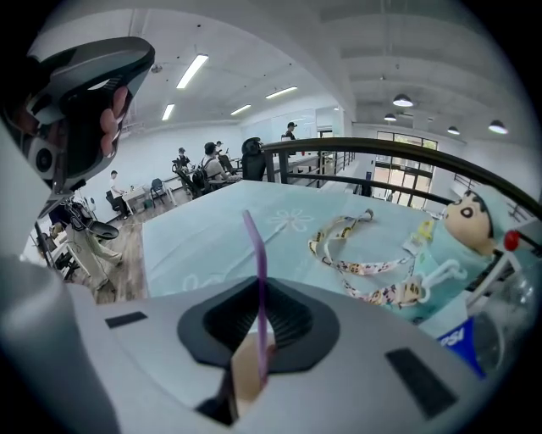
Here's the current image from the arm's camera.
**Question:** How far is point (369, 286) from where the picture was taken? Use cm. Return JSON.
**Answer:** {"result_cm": 18.4}

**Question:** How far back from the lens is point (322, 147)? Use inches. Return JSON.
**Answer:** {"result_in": 26.8}

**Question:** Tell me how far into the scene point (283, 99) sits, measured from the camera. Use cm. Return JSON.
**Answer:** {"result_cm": 405.1}

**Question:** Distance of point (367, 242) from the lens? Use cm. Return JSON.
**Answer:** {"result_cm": 28.0}

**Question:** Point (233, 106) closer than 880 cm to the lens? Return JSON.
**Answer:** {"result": true}

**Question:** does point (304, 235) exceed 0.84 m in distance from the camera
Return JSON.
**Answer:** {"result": false}

